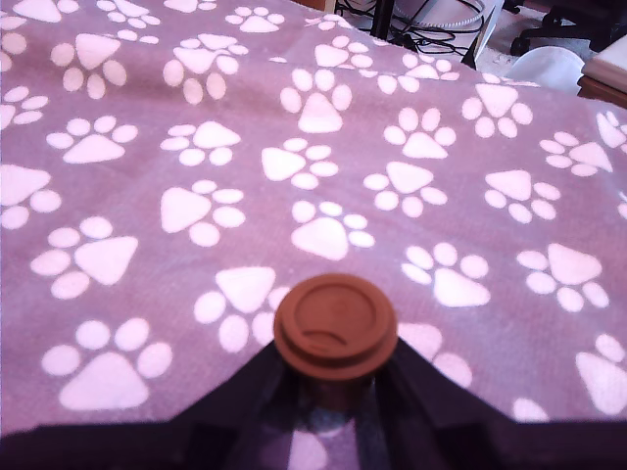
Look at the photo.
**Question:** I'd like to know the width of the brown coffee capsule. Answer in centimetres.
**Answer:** about 2.7cm

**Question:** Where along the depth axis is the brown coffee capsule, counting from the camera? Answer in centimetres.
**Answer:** about 10.6cm

